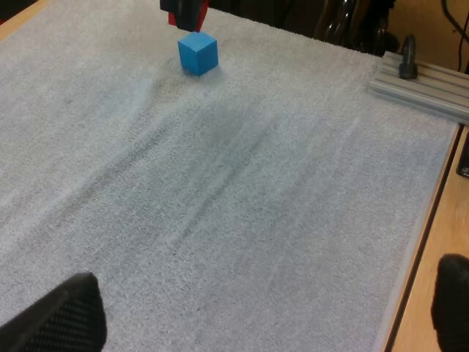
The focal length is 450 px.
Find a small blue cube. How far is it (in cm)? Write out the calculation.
Location: (198, 48)
Opposite edges: (180, 56), (217, 51)
Span in the image = sqrt((217 - 180)^2 + (56 - 51)^2) = 37 px
True span: about 5.6 cm
Distance = focal length * true span / span in the image = 450 * 5.6 / 37 = 68.1 cm
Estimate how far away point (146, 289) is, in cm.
44.6
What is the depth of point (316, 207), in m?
0.50
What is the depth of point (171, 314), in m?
0.43
